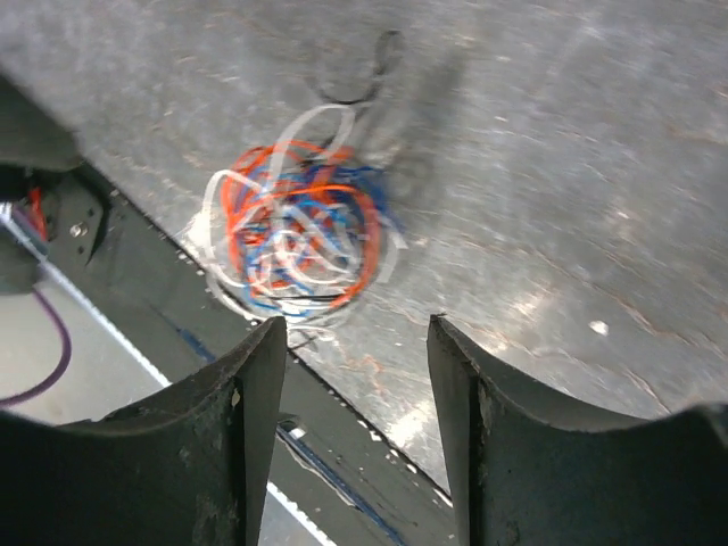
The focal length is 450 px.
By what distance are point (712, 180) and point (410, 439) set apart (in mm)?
215

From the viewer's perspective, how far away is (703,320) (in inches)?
7.79

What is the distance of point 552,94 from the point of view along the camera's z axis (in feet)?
0.645

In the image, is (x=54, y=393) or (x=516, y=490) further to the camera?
(x=54, y=393)

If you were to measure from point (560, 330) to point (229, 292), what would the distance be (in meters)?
0.217

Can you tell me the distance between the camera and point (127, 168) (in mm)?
325

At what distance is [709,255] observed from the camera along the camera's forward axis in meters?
0.190

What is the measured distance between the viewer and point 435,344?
5.18 inches

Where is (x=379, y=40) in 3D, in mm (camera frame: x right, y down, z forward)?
(9, -117, 221)

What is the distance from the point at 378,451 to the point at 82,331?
0.299m

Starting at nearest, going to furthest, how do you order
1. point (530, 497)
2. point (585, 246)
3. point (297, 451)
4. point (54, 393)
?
point (530, 497)
point (585, 246)
point (297, 451)
point (54, 393)

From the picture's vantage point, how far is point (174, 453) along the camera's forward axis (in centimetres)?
5.9

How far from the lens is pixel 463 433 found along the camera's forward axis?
0.099 metres

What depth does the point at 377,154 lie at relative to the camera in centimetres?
24.0

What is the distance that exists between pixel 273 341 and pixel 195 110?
0.215 m

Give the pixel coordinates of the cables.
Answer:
(302, 233)

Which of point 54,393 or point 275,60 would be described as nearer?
point 275,60

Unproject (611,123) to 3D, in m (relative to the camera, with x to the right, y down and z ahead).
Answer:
(0.108, -0.065, 0.190)
